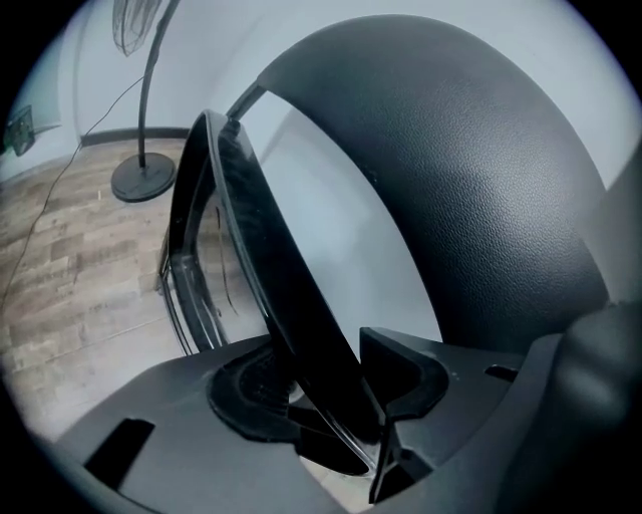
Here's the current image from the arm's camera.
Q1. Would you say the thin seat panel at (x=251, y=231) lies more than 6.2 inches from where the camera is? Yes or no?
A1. No

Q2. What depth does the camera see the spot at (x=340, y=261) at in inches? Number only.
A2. 7.5

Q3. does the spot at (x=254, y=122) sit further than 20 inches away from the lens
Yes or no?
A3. No

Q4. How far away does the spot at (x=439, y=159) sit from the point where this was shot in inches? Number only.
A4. 3.9

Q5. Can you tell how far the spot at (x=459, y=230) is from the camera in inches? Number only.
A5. 4.1

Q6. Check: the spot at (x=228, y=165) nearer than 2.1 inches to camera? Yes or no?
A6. No

